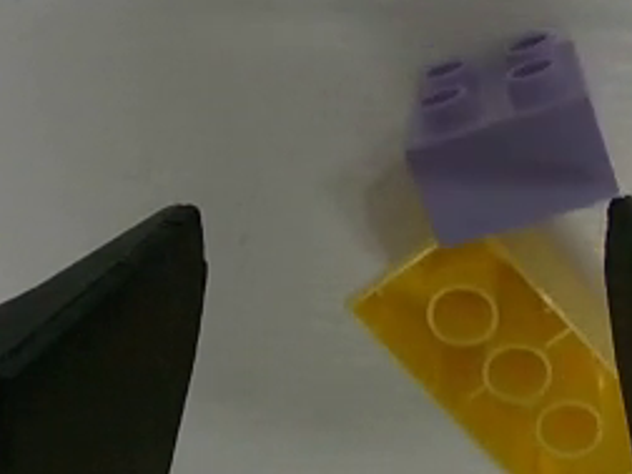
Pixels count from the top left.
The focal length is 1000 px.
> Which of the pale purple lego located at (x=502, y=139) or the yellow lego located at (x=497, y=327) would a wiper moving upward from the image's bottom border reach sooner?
the yellow lego
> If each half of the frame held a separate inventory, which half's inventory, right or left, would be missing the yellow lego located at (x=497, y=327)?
left
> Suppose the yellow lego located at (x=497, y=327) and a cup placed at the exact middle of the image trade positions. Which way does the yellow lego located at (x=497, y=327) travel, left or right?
left
